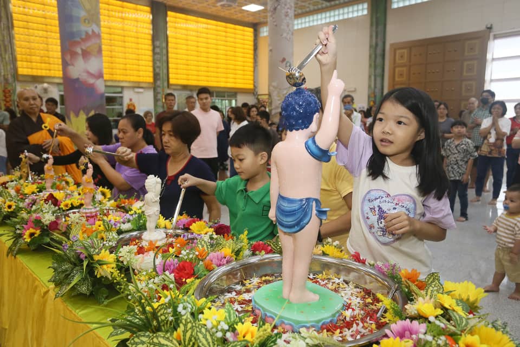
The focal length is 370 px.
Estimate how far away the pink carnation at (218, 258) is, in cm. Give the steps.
Opposite edges: (205, 260), (233, 259)
Real size: about 8.5 cm
Size in the image = sqrt((233 - 205)^2 + (260 - 259)^2) = 28 px
Distance from the camera = focal length * real size / size in the image = 370 * 8.5 / 28 = 112.3 cm
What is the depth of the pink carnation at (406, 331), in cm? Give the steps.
Opposite edges: (385, 331), (425, 331)
Real size: about 7.8 cm
Size in the image = 425 - 385 = 40 px
Distance from the camera = focal length * real size / size in the image = 370 * 7.8 / 40 = 72.2 cm
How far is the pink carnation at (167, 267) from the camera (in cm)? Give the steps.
Opposite edges: (156, 265), (177, 265)
Real size: about 6.4 cm
Size in the image = 177 - 156 = 21 px
Distance from the camera = focal length * real size / size in the image = 370 * 6.4 / 21 = 112.8 cm
